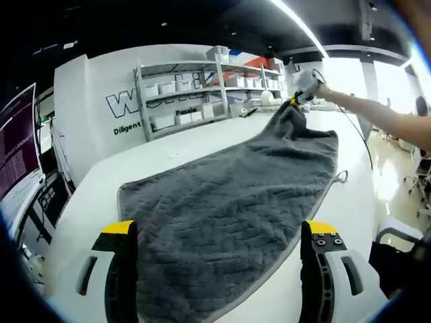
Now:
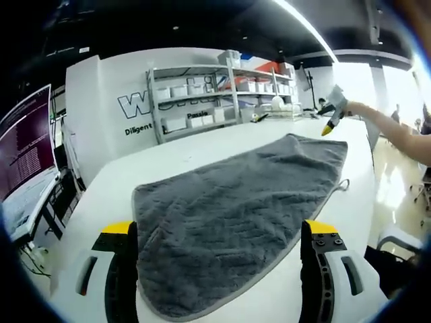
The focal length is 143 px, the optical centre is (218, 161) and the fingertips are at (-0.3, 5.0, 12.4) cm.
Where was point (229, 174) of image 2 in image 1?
[217, 170]
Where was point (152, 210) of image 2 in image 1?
[136, 211]
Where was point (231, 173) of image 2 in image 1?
[220, 169]
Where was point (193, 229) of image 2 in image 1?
[181, 231]
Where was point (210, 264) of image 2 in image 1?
[199, 272]
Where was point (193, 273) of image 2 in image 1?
[181, 282]
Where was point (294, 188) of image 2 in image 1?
[290, 181]
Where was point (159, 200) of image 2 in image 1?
[144, 199]
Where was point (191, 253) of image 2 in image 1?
[179, 259]
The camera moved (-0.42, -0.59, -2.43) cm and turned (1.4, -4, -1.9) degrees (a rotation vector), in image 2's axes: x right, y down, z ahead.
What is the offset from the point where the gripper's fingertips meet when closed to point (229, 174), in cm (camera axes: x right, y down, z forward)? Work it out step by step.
Same point in image 1: (217, 170)
Lens distortion: small
With the camera's turn undone = (217, 170) rotated by (-1.4, 4, 1.9) degrees = (227, 174)
Disparity in x = 227 - 229 = -2 px, too small to triangulate
Estimated depth ≈ 34.6 cm
Right of the camera = (x - centre x) × depth / focal length = (229 - 218) × 34.6 / 143 = 2.7 cm
Down from the camera = (y - centre y) × depth / focal length = (174 - 161) × 34.6 / 143 = 3.1 cm
Offset = (right, down, depth) - fingertips = (2.7, 3.1, 34.6) - (-0.3, 5.0, 12.4) = (3.0, -1.9, 22.2) cm
Would closing now pinch that exact spot? no
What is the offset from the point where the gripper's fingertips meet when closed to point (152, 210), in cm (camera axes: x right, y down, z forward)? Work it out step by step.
Same point in image 1: (136, 211)
Lens distortion: too large to triangulate
Estimated depth ≈ 24.9 cm
Right of the camera ≈ -13.0 cm
Down from the camera ≈ 9.6 cm
Offset = (right, down, depth) - fingertips = (-13.0, 9.6, 24.9) - (-0.3, 5.0, 12.4) = (-12.7, 4.6, 12.5) cm
Would closing now pinch that exact spot? no
